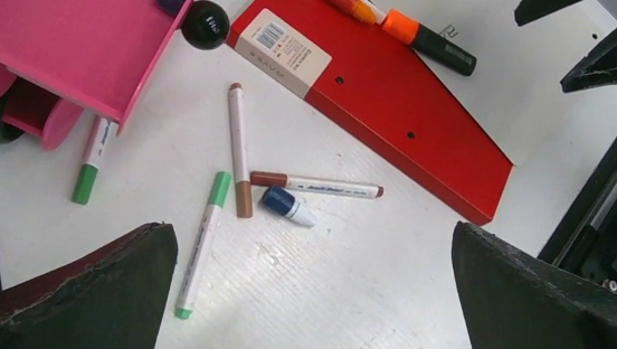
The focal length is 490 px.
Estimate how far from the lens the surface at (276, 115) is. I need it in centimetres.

45.2cm

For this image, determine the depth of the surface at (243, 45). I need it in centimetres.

45.0cm

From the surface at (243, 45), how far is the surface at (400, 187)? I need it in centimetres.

19.9cm

